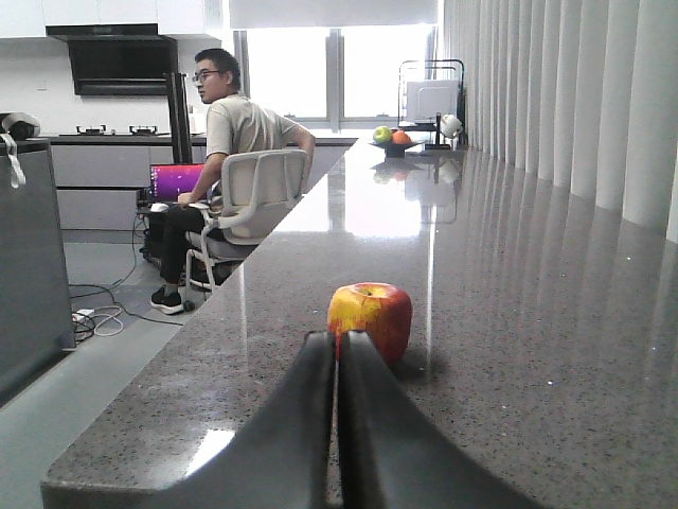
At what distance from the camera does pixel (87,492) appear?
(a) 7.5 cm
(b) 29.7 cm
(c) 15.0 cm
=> b
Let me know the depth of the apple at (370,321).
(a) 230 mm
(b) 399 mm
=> b
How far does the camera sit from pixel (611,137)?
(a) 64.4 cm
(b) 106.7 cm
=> b
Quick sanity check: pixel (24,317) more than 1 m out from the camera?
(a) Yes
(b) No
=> a
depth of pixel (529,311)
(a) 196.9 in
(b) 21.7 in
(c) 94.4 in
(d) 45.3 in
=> b
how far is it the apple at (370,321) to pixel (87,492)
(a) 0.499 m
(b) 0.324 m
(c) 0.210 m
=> c
